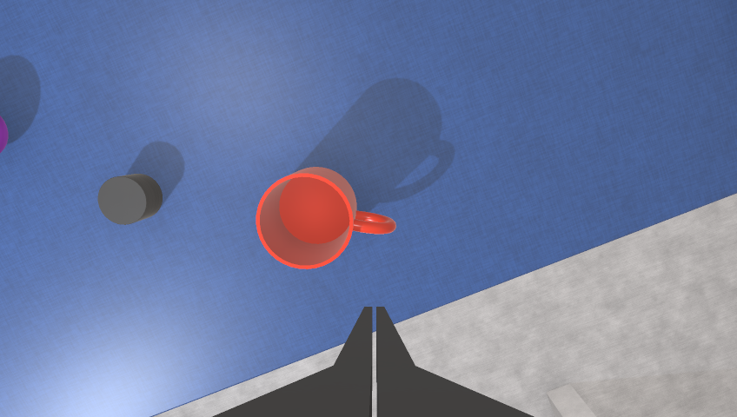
Prompt: Need depth of the cylinder located at (x=129, y=198) from the camera. Answer in cm. Return JSON.
Response: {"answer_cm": 41.2}

Prompt: If I'm looking through this camera, how far away is the mug located at (x=313, y=218)? Answer in cm. Return JSON.
Response: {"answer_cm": 44.2}

Prompt: Distance between the mug located at (x=313, y=218) and the spot at pixel (x=39, y=102) please
Answer in cm. Return JSON.
Response: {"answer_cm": 28.0}

Prompt: What is the distance between the camera and the spot at pixel (x=514, y=162)? Answer in cm. Return JSON.
Response: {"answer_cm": 43.6}

Prompt: Work out how far the cylinder located at (x=129, y=198) is from the spot at pixel (x=201, y=14). Answer in cm. Return JSON.
Response: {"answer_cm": 18.0}

Prompt: Find the depth of the spot at pixel (x=291, y=73). Answer in cm. Return JSON.
Response: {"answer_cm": 42.6}

Prompt: What's the distance to the spot at pixel (x=463, y=62) from the camera position? Answer in cm. Return JSON.
Response: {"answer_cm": 42.3}

Prompt: Is the spot at pixel (x=437, y=294) less than 20 centimeters out from the lens? Return JSON.
Response: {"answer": false}

